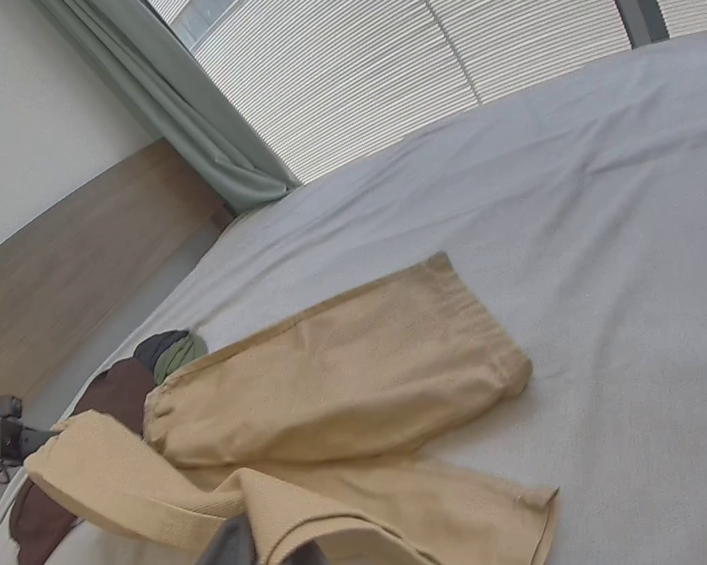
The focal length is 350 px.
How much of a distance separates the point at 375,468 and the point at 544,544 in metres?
0.131

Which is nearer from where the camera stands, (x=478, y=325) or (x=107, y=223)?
(x=478, y=325)

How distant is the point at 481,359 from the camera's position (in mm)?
277

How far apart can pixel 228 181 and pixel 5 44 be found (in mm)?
1075

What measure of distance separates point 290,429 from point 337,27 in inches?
48.99

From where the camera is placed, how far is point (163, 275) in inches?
45.20

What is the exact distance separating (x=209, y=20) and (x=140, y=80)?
0.344m

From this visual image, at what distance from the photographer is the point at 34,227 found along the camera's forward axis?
80.0 cm

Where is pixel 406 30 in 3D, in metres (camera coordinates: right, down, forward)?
(0.203, -0.794, 1.045)

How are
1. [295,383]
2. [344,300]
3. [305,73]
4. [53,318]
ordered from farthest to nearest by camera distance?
[305,73] → [53,318] → [344,300] → [295,383]

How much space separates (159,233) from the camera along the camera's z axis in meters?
1.176

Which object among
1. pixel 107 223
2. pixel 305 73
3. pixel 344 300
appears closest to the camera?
pixel 344 300

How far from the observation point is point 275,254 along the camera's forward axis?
0.790 m

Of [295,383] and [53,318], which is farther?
[53,318]

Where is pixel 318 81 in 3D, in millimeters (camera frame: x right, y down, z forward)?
(-93, -703, 1178)

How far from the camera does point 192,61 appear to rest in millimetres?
1093

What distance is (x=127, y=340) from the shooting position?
0.884 metres

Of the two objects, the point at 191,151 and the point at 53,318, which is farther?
the point at 191,151

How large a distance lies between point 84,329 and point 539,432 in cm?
111.9

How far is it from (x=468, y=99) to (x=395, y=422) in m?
1.183

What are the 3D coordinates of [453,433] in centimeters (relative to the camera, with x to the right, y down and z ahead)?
(7.7, 10.6, 24.6)

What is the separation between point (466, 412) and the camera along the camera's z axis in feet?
0.816

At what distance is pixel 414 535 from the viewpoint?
0.196 meters
